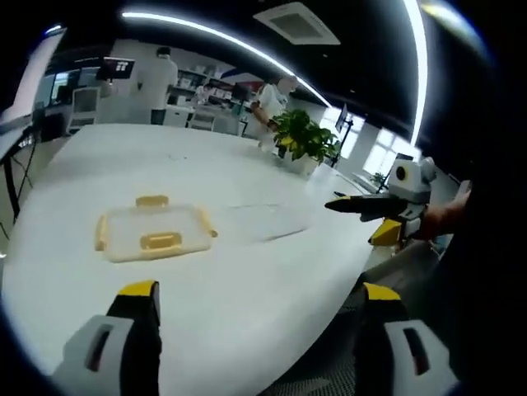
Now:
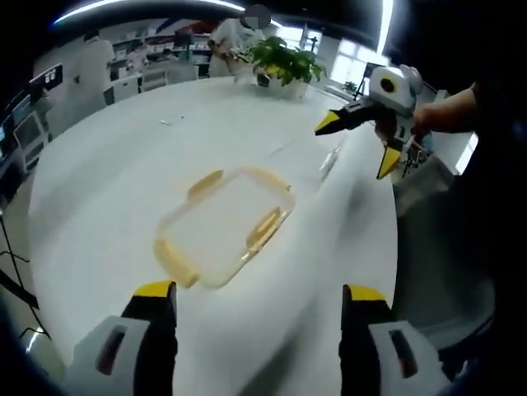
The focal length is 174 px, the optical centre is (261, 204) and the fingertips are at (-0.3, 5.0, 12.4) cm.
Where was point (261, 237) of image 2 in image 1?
[156, 247]
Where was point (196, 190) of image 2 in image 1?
[143, 202]
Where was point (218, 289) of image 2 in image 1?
[112, 263]
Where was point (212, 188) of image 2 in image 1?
[158, 208]
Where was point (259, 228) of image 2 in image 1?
[152, 237]
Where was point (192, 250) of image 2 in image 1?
[115, 233]
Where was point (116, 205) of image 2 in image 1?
[98, 188]
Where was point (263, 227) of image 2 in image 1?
[157, 239]
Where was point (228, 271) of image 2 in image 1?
[123, 257]
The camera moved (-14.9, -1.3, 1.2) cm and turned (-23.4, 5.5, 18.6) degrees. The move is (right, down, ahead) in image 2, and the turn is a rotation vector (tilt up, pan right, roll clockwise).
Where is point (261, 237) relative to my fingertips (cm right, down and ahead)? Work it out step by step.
Match in image 1: (156, 247)
Lens distortion: too large to triangulate
Estimated depth ≈ 18.6 cm
Right of the camera = (x - centre x) * depth / focal length = (261 - 261) * 18.6 / 174 = 0.0 cm
Down from the camera = (y - centre y) * depth / focal length = (237 - 204) * 18.6 / 174 = 3.5 cm
From the fingertips = (right, down, depth) - fingertips = (0.0, 3.5, 18.6) - (-0.3, 5.0, 12.4) = (0.3, -1.5, 6.2) cm
Would closing now pinch that exact spot? no
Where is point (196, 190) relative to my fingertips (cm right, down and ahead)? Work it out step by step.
Match in image 1: (143, 202)
Lens distortion: too large to triangulate
Estimated depth ≈ 20.8 cm
Right of the camera ≈ -8.1 cm
Down from the camera ≈ -1.8 cm
From the fingertips = (right, down, depth) - fingertips = (-8.1, -1.8, 20.8) - (-0.3, 5.0, 12.4) = (-7.8, -6.8, 8.4) cm
Would closing now pinch that exact spot? no
